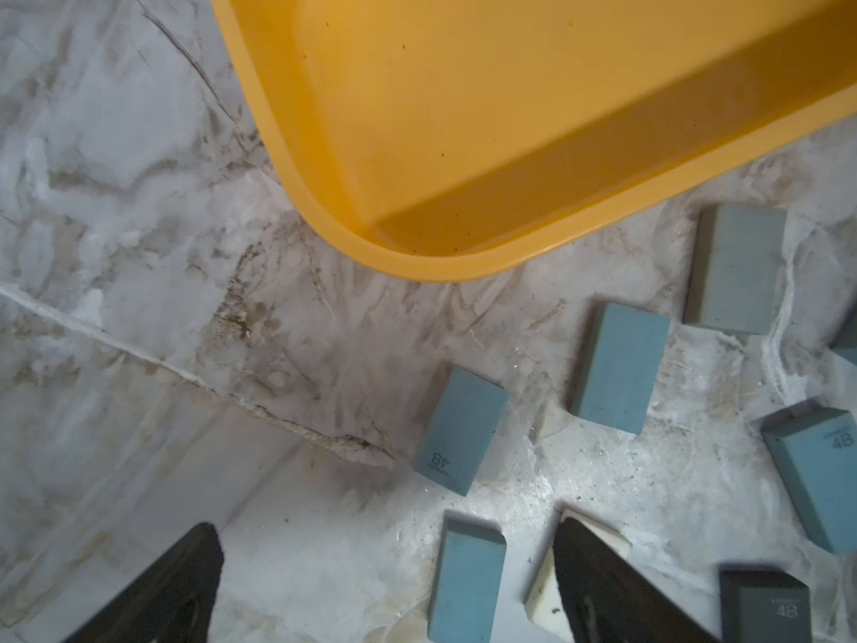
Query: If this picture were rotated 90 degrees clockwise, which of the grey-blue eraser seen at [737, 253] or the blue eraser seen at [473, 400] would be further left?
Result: the blue eraser
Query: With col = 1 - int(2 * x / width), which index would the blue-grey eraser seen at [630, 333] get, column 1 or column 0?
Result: column 0
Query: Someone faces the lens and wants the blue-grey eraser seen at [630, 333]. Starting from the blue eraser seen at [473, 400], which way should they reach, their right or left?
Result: left
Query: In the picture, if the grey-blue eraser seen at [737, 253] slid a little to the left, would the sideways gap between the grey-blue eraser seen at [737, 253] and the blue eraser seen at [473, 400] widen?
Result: no
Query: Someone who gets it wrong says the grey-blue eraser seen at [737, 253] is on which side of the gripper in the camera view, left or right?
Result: left
